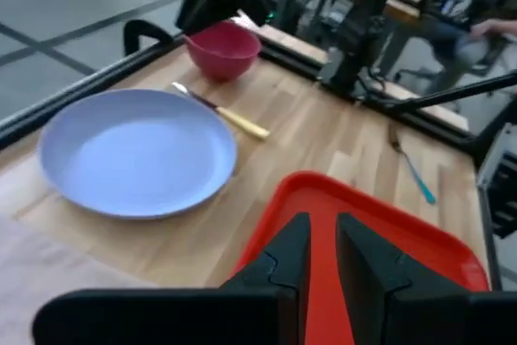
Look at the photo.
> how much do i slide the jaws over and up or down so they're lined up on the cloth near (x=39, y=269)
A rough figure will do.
left by 11 in; down by 6 in
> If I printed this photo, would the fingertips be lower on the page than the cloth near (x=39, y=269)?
no
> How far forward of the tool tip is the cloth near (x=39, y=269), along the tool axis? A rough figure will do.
approximately 7 in
